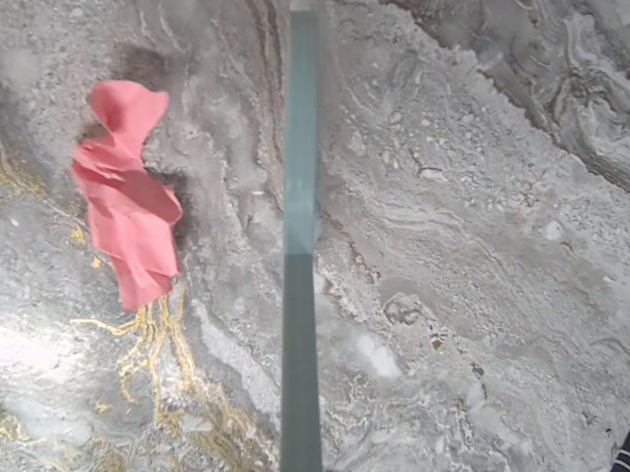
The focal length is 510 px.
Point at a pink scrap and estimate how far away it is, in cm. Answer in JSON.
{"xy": [135, 211], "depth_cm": 19.9}
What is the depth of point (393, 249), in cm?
24.7
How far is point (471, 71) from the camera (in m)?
0.236
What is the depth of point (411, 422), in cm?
27.6
